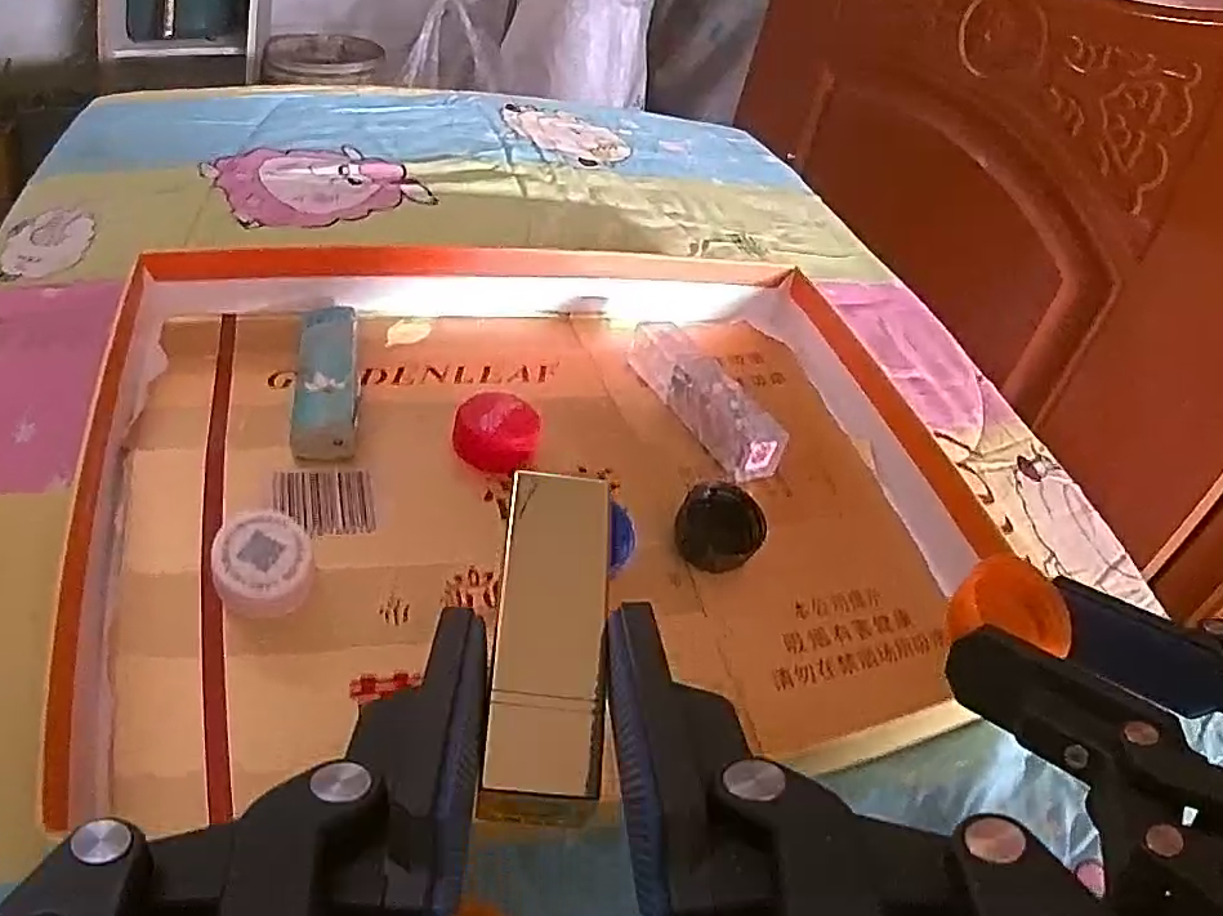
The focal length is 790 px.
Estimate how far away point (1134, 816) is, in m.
0.09
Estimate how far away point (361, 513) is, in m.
0.24
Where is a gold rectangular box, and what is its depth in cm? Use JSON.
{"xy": [540, 772], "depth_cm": 10.5}
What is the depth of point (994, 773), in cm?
20.9
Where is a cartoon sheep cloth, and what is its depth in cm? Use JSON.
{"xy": [268, 184], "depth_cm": 40.7}
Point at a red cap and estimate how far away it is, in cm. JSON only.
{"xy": [496, 428], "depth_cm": 26.3}
